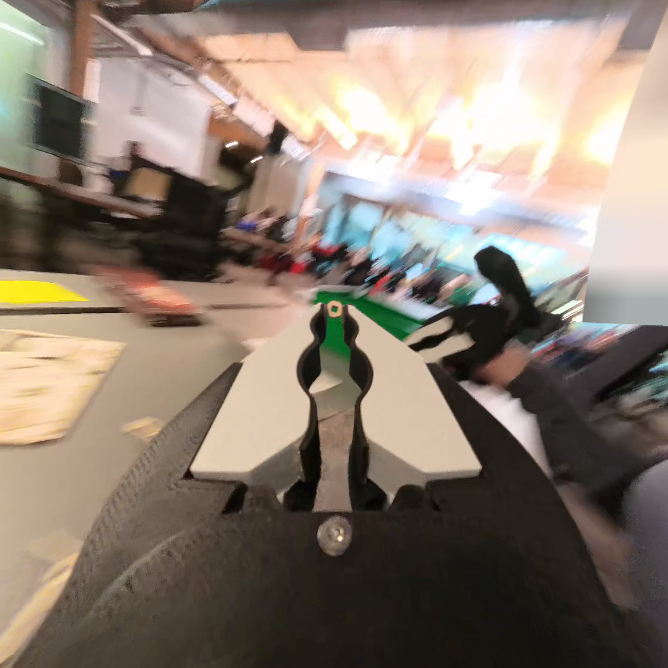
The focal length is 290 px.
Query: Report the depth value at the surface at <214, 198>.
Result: roughly 200.9 cm
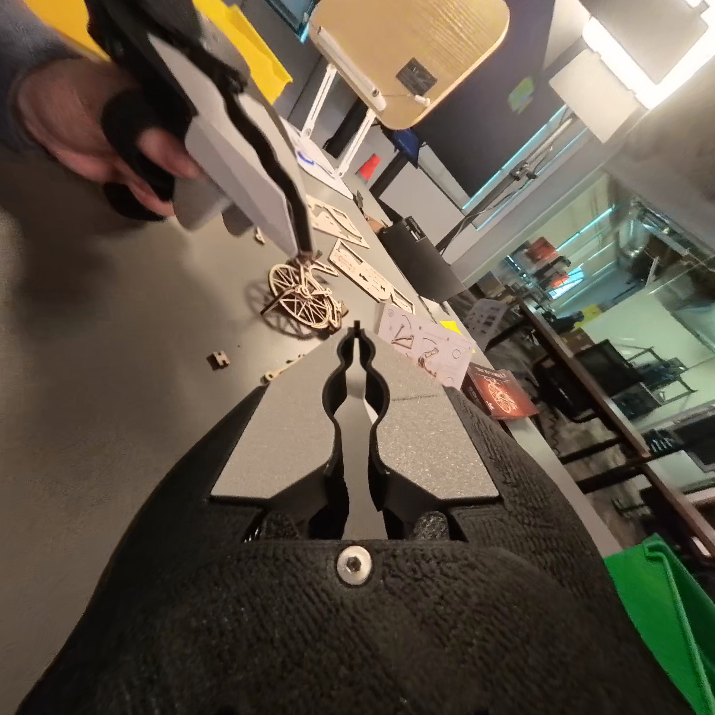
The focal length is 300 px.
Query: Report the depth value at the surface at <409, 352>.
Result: roughly 29.2 cm
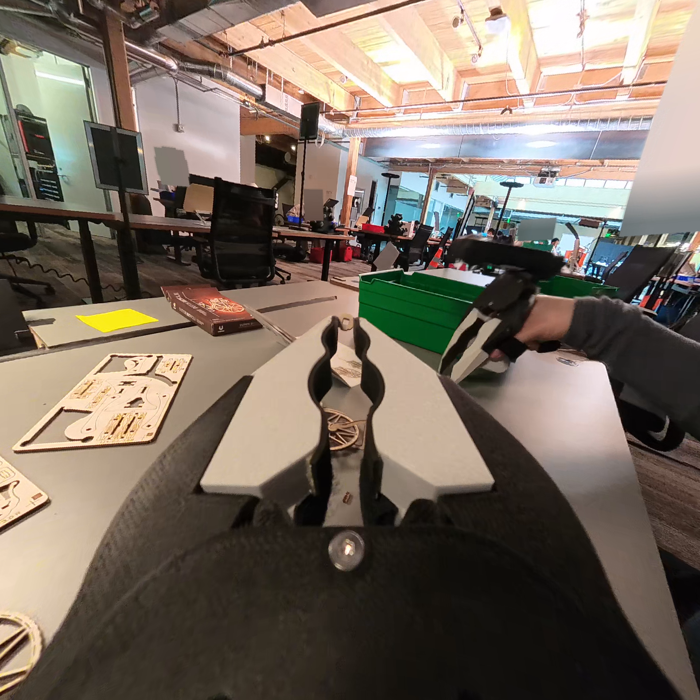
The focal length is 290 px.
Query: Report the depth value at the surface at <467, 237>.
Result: roughly 33.1 cm
